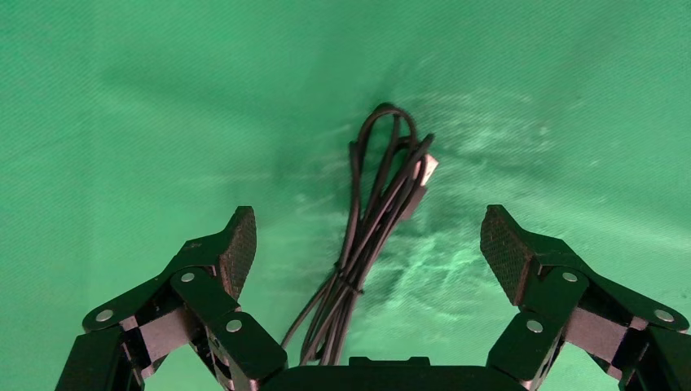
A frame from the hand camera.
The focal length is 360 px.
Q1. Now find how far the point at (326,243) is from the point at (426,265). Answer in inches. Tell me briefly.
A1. The distance of the point at (426,265) from the point at (326,243) is about 2.0 in.

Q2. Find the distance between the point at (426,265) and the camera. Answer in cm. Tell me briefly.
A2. Measured from the camera, the point at (426,265) is 17.2 cm away.

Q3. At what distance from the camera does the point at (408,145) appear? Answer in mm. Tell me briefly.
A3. The distance between the lens and the point at (408,145) is 153 mm.

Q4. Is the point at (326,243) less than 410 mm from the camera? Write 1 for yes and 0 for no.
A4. 1

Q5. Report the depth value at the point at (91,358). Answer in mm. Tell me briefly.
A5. In camera coordinates, the point at (91,358) has a depth of 75 mm.

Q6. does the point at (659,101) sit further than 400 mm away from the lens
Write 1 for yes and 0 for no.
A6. 0

